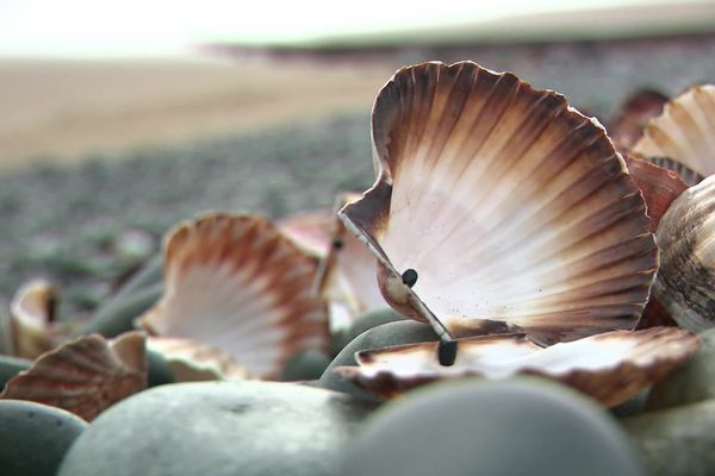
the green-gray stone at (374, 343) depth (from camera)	48.1 cm
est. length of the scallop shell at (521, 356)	10.7 cm
